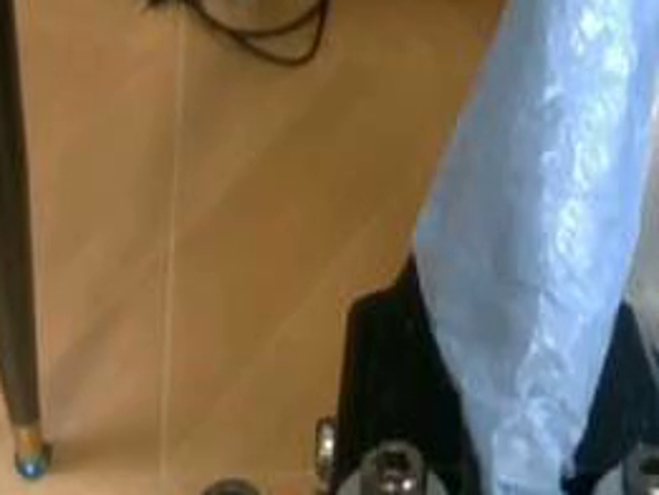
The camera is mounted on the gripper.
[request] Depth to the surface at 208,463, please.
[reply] Around 0.84 m.
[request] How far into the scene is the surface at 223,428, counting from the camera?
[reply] Around 0.85 m.
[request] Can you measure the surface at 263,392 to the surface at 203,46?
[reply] Around 0.33 m.
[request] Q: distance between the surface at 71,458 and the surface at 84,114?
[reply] Around 0.29 m.
